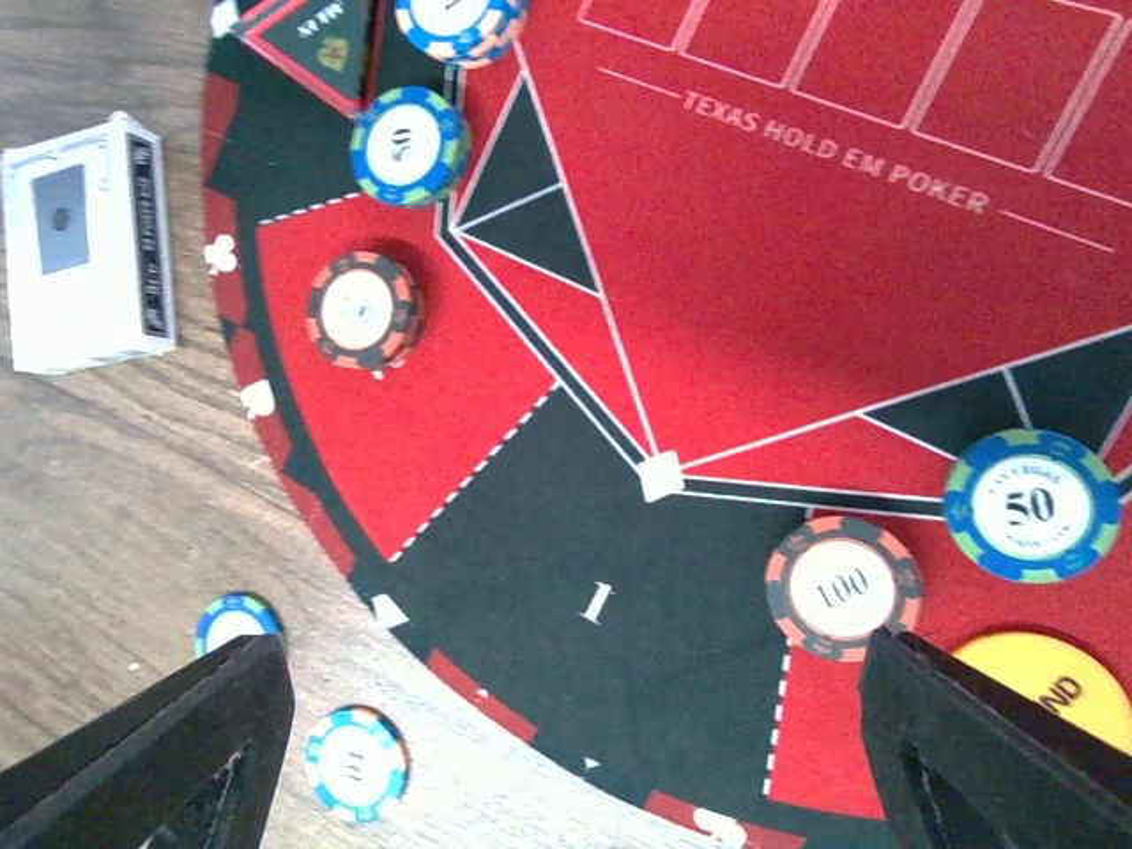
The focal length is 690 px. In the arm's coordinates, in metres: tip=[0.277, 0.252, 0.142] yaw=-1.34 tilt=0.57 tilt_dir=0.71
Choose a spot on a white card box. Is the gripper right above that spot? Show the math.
White card box: pixel (84, 193)
Going straight down, the gripper lands at: (688, 559)
Gap right in the picture ≈ -0.229 m
Gap up in the picture ≈ 0.134 m
Picture right, in the arm's axes = (cos(yaw), sin(yaw)) = (cos(-1.34), sin(-1.34)) = (0.229, -0.973)
Picture up, in the arm's axes = (-sin(yaw), cos(yaw)) = (0.973, 0.229)
Move = gap right × picture right + gap up × picture up = -0.229 × (0.229, -0.973) + 0.134 × (0.973, 0.229) = (0.078, 0.254) m
New position = tip + move = (0.277, 0.252) + (0.078, 0.254) = (0.355, 0.506) m
Length of the move = √(0.078² + 0.254²) = 0.266 m
Lined up (within 0.02 m)? 0.266 ≥ 0.02, so no
